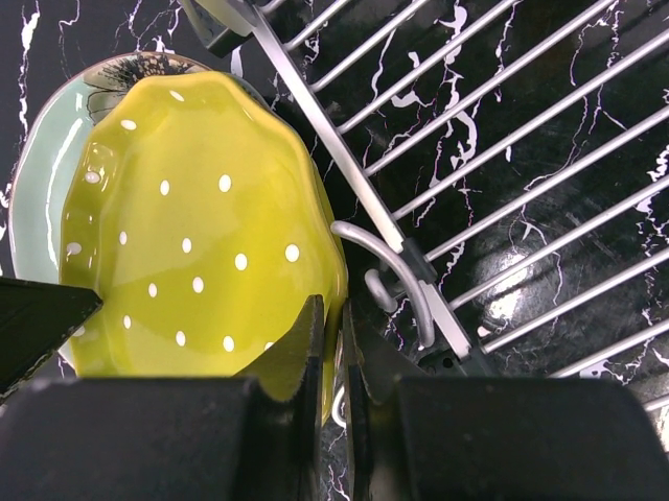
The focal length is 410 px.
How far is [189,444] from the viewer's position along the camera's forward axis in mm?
31

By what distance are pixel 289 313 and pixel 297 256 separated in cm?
2.5

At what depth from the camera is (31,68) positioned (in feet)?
0.987

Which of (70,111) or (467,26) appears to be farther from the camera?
(70,111)

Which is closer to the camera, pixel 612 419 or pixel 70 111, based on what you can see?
pixel 612 419

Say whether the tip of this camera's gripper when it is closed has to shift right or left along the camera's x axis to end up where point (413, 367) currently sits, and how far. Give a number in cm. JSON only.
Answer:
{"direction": "right", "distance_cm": 1.7}

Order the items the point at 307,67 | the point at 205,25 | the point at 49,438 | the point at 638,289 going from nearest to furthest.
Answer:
the point at 49,438 < the point at 205,25 < the point at 638,289 < the point at 307,67

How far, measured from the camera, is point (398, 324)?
9.19 inches

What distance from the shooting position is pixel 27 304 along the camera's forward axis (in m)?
0.198

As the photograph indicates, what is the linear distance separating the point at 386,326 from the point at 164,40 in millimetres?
231

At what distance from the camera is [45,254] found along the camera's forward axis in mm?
257

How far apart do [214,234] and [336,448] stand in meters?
0.154

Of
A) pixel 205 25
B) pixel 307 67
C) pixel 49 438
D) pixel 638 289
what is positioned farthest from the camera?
pixel 307 67

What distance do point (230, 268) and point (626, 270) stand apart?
0.190 meters

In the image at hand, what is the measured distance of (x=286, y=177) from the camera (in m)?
0.168

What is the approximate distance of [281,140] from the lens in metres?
0.162

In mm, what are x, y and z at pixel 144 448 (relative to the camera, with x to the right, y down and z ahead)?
(-15, 15, 31)

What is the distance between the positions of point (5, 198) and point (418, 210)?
32.4cm

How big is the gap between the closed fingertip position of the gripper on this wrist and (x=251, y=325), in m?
0.054

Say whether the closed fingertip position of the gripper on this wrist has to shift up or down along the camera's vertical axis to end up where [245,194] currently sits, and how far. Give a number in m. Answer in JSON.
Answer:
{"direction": "up", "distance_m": 0.046}

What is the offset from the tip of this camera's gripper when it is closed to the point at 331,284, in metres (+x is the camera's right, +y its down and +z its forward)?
(-0.001, -0.009, 0.000)

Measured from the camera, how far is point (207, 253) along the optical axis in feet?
0.643

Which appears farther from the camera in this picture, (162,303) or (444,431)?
(162,303)

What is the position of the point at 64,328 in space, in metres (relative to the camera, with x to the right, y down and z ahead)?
(-0.141, 0.038, 0.209)

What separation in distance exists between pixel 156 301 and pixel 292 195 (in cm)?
10.4

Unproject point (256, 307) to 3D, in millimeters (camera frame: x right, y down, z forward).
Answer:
(-37, 23, 183)

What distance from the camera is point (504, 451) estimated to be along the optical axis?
30 mm
